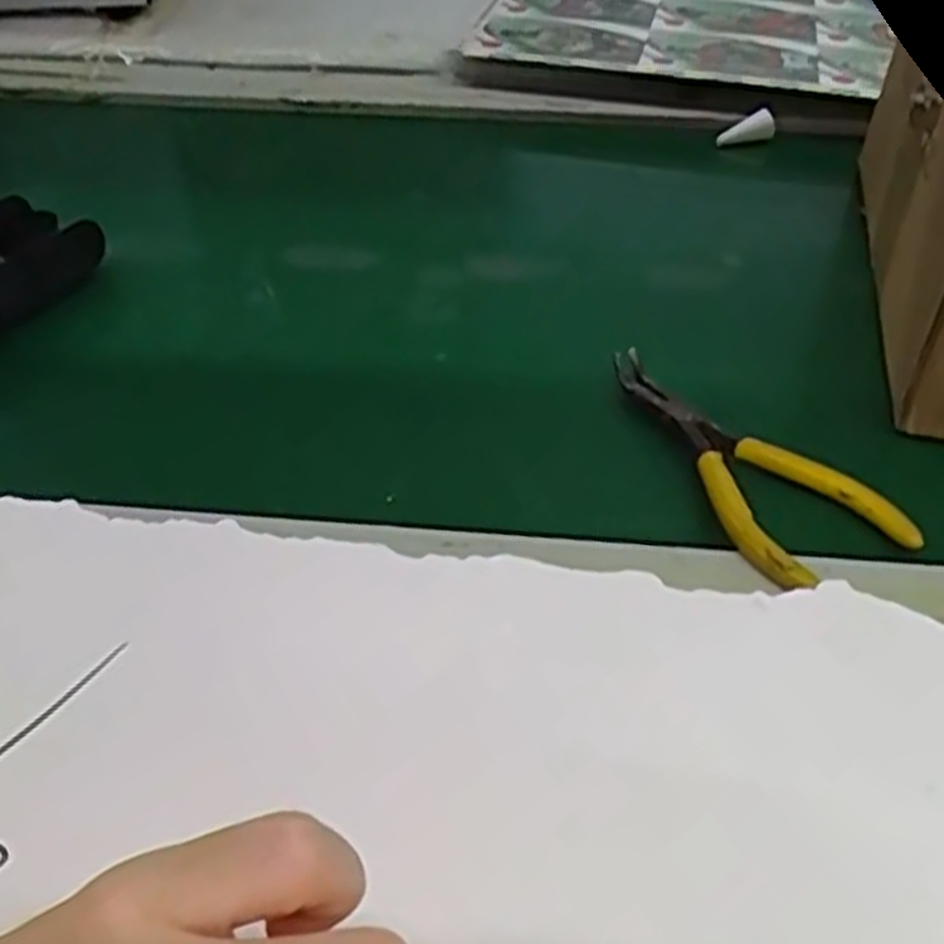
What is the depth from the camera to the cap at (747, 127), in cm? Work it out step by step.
Edge pixels: (717, 147), (772, 114)
True size across the line of sight: about 3.3 cm
Size in pixels = sqrt((772 - 717)^2 + (147 - 114)^2) = 64 px
Focal length: about 990 px
Distance from the camera = focal length * true size / size in pixels = 990 * 3.3 / 64 = 51.0 cm
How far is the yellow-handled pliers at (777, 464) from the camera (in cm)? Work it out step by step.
Edge pixels: (612, 362), (923, 546)
True size across the line of sight: about 11.9 cm
Size in pixels = sqrt((923 - 612)^2 + (546 - 362)^2) = 361 px
Distance from the camera = focal length * true size / size in pixels = 990 * 11.9 / 361 = 32.6 cm
